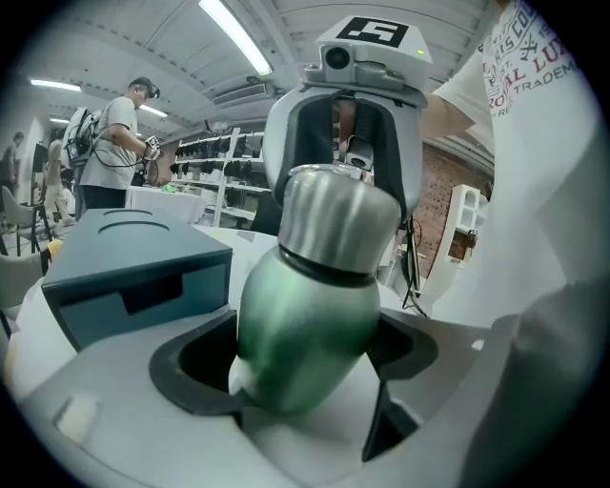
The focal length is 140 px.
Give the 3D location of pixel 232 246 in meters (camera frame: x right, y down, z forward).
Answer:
(-0.173, 0.015, 0.336)

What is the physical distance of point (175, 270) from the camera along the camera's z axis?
85 mm

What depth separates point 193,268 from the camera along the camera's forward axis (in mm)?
98

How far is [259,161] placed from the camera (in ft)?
6.240

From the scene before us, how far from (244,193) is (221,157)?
775 mm

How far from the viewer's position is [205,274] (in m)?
0.110

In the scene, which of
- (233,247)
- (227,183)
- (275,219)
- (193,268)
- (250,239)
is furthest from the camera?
(227,183)

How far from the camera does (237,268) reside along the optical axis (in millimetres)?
247

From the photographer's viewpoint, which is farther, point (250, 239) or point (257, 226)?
point (257, 226)

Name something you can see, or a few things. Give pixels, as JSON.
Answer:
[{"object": "steel lid", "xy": [337, 219]}, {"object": "green cup", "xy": [297, 320]}]

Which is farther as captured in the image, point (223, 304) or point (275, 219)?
point (275, 219)

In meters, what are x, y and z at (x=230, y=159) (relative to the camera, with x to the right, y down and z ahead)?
(-1.179, -1.334, 2.046)

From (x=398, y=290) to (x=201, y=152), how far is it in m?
4.226

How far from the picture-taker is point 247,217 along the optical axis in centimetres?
201.8

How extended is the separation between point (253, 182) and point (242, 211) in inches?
21.16

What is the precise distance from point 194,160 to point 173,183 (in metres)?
0.963

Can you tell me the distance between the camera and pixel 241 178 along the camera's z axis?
2.086m

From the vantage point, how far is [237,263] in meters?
0.262
